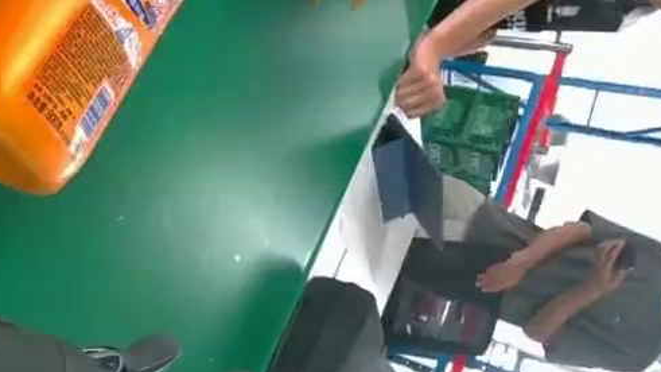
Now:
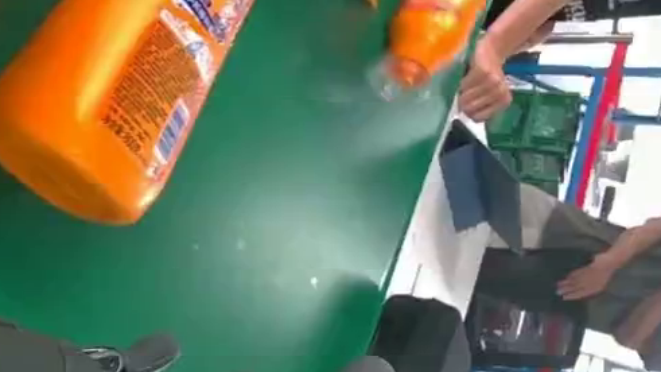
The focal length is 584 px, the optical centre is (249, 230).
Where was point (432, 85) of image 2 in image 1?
[371, 79]
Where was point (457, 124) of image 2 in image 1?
[391, 119]
